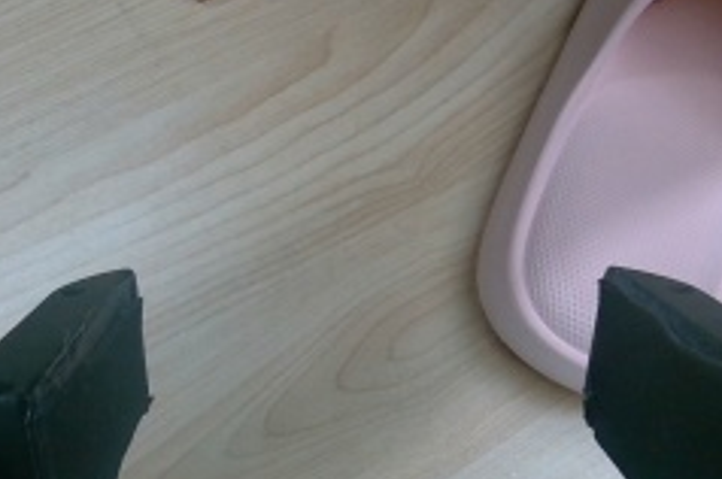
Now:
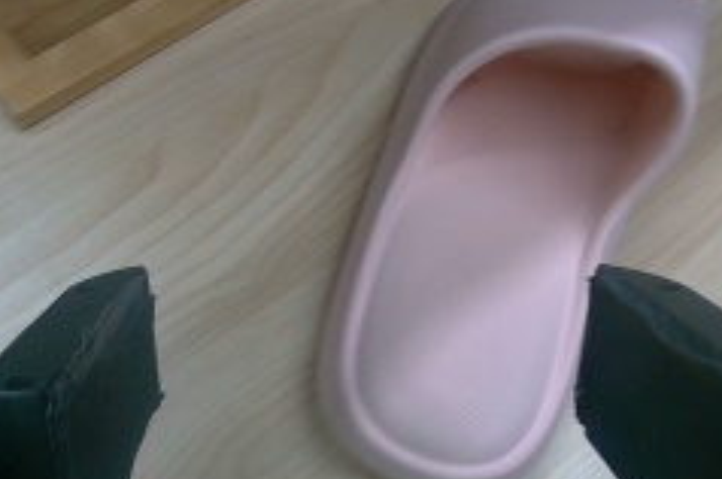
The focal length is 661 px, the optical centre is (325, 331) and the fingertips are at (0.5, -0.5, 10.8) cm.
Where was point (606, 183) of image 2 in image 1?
out of view
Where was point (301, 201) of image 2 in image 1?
[469, 102]
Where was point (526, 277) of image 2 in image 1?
[698, 198]
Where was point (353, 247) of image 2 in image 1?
[521, 152]
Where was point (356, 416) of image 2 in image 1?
[518, 311]
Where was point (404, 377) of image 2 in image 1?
[574, 274]
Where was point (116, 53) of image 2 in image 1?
out of view
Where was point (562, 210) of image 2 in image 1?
out of view
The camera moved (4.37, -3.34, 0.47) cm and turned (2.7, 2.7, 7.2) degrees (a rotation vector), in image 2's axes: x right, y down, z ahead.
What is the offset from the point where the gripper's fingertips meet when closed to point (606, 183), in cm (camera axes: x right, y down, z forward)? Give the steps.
Match in image 1: out of view, so can't triangulate
Depth ~ 24.9 cm
Right of the camera = (x - centre x) * depth / focal length = (606 - 325) * 24.9 / 661 = 10.6 cm
Down from the camera = (y - centre y) * depth / focal length = (183 - 331) * 24.9 / 661 = -5.6 cm
From the fingertips = (right, down, depth) - fingertips = (10.6, -5.6, 24.9) - (0.5, -0.5, 10.8) = (10.1, -5.1, 14.1) cm
If I closed now, would that point be between the fingertips? no
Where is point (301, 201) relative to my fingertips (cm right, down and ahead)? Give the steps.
Match in image 1: (469, 102)
Lens distortion: small
With the camera's turn undone = (469, 102) rotated by (-2.7, -2.7, -7.2) degrees = (408, 124)
Shift in x = 408 - 301 = 107 px
Pixels from centre = 408 - 325 = 83 px
Depth = (focal length * move right - pixels from centre * move ahead) / shift = (661 * 4.37 - 83 * 0.47) / 107 = (2888.57 - 39.01) / 107 = 2849.56 / 107 = 26.6 cm
Right of the camera = (x - centre x) * depth / focal length = (301 - 325) * 26.6 / 661 = -1.0 cm
Down from the camera = (y - centre y) * depth / focal length = (201 - 331) * 26.6 / 661 = -5.2 cm
From the fingertips = (right, down, depth) - fingertips = (-1.0, -5.2, 26.6) - (0.5, -0.5, 10.8) = (-1.5, -4.7, 15.8) cm
If I closed now, would that point be between the fingertips? no
